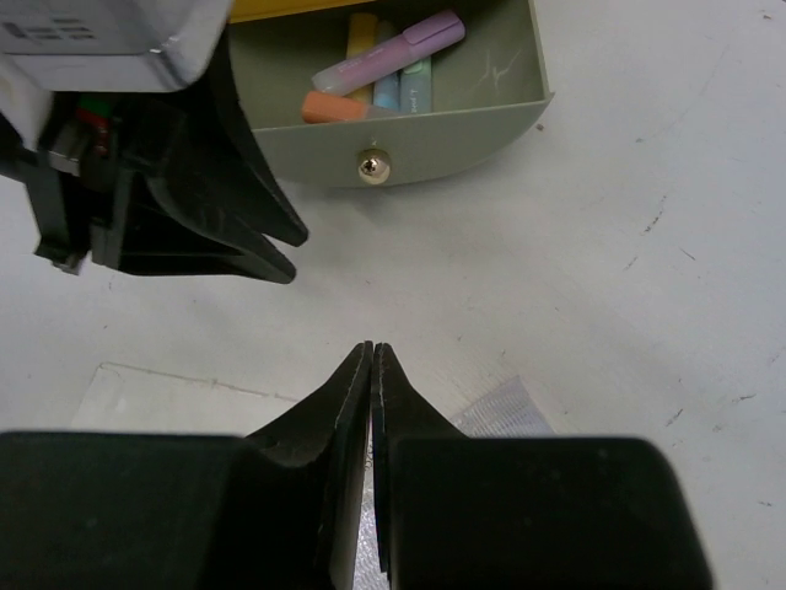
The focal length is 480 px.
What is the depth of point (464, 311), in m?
0.332
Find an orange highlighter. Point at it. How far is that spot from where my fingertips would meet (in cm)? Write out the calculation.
Where the fingertips would meet: at (372, 356), depth ≈ 14.9 cm
Orange highlighter: at (323, 107), depth ≈ 32.5 cm
Forward = object depth - fingertip depth = 32.5 - 14.9 = 17.6 cm
Right of the fingertips ≈ -4.1 cm
Down from the fingertips ≈ -14.8 cm
Straight-line distance = √(forward² + right² + down²) = √(17.6² + (-4.1)² + (-14.8)²) = 23.4 cm
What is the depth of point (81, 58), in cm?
10.9
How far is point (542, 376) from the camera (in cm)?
31.1
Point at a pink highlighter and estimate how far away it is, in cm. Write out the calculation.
Location: (443, 30)
Edges: (318, 90), (461, 21)
Apparent span = √((461 - 318)² + (90 - 21)²) = 159 px
Actual span ≈ 11.5 cm
Distance = focal length × actual span / apparent span = 480 × 11.5 / 159 = 34.7 cm
